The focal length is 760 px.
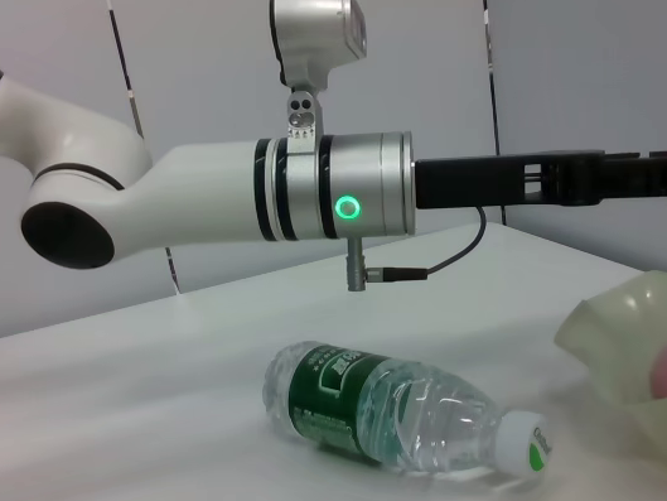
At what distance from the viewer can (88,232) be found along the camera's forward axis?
15.99 inches

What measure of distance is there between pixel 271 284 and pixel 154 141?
0.628ft

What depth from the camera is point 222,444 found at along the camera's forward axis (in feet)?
1.619

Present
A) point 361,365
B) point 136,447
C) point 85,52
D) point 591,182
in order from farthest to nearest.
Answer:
point 85,52, point 136,447, point 361,365, point 591,182

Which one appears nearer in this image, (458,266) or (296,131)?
(296,131)

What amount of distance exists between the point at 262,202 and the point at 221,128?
44.3 centimetres

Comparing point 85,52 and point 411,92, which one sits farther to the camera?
point 411,92

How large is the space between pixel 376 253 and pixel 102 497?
1.565 ft

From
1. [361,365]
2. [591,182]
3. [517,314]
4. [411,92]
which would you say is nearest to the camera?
[591,182]

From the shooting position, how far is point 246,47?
2.645 ft

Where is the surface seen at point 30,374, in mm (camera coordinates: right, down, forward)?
(-261, 107, 666)

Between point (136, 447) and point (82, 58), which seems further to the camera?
point (82, 58)

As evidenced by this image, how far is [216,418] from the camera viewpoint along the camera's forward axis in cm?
53.1

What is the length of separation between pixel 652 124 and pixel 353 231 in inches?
14.72

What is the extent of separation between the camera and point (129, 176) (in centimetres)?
43.0

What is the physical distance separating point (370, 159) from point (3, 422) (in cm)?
37.0

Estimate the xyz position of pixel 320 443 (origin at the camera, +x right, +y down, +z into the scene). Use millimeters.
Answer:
(-8, 121, 476)

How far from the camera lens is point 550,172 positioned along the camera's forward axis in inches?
15.28

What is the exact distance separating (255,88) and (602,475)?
556 mm

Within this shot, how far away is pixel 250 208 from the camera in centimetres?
39.8

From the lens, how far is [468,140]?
902mm

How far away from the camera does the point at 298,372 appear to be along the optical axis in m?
0.459

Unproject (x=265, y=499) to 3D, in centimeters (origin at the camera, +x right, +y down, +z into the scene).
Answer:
(-3.8, 13.9, 42.6)
